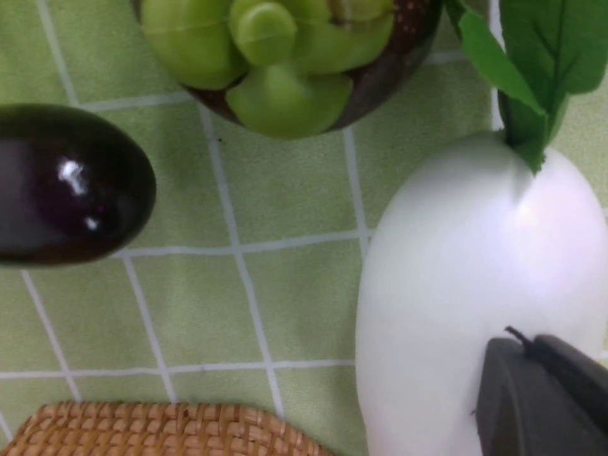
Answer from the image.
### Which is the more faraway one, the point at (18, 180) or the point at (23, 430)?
point at (23, 430)

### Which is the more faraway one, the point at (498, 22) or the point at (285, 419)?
point at (285, 419)

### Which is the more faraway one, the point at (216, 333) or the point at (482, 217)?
point at (216, 333)

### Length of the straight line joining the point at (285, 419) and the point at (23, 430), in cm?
9.7

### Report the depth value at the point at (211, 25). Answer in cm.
8.8

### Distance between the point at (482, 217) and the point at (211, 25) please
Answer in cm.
5.9

